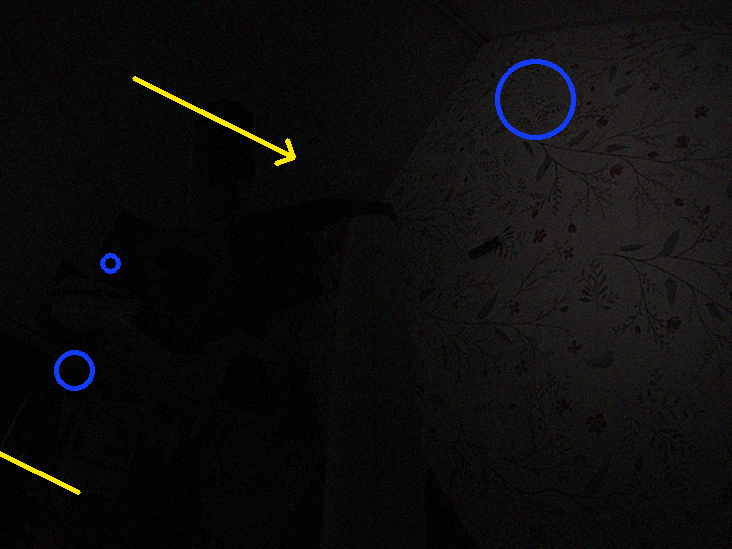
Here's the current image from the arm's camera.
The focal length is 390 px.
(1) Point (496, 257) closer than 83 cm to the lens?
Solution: Yep.
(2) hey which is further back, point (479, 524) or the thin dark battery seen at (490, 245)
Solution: The thin dark battery seen at (490, 245).
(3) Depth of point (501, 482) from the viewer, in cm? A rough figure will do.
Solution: 29 cm.
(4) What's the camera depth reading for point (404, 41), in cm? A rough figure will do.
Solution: 67 cm.
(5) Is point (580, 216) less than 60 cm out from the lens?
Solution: Yep.
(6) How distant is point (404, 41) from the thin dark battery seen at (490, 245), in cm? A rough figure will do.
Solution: 49 cm.
